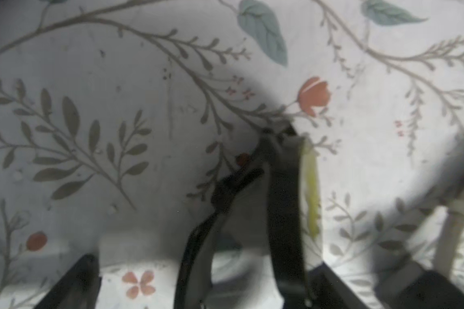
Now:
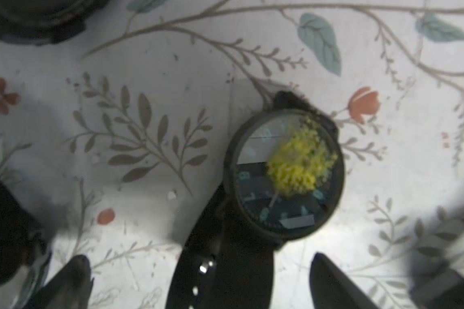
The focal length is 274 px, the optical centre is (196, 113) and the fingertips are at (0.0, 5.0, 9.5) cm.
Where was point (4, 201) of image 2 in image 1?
out of view
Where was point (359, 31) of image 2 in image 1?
[303, 17]
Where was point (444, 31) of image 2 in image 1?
[390, 14]
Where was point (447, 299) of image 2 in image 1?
[410, 294]
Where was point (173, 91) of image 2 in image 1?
[102, 92]
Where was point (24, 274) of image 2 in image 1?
out of view
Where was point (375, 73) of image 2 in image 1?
[323, 62]
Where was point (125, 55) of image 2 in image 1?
[42, 53]
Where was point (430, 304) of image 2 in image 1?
[393, 300]
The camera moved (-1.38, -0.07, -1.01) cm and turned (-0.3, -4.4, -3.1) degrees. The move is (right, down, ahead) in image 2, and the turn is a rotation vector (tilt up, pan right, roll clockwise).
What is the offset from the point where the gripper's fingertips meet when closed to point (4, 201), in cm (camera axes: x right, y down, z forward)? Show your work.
Same point in image 1: out of view, so can't triangulate
Estimated depth ≈ 8.8 cm
Right of the camera = (x - centre x) * depth / focal length = (4 - 196) * 8.8 / 274 = -6.2 cm
Down from the camera = (y - centre y) * depth / focal length = (201 - 113) * 8.8 / 274 = 2.8 cm
From the fingertips = (right, down, depth) - fingertips = (-6.2, 2.8, 8.8) - (0.0, 5.0, 9.5) = (-6.2, -2.2, -0.7) cm
Would the fingertips close on that exact spot? no
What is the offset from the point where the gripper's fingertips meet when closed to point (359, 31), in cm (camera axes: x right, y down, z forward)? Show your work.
Same point in image 1: (303, 17)
Lens distortion: small
Corrected for the turn = (303, 17) rotated by (0.3, 4.4, 3.1) degrees = (334, 19)
Shift in x = 334 - 359 = -25 px
Pixels from centre = 334 - 196 = 138 px
Depth = (focal length * move right - pixels from centre * move ahead) / shift = (274 * (-1.38) - 138 * (-1.01)) / (-25) = (-378.12 - (-139.38)) / (-25) = -238.74 / (-25) = 9.5 cm
Right of the camera ≈ 5.7 cm
Down from the camera ≈ -2.7 cm
From the fingertips = (right, down, depth) - fingertips = (5.7, -2.7, 9.5) - (0.0, 5.0, 9.5) = (5.7, -7.7, 0.0) cm
Would the fingertips close on that exact spot? no
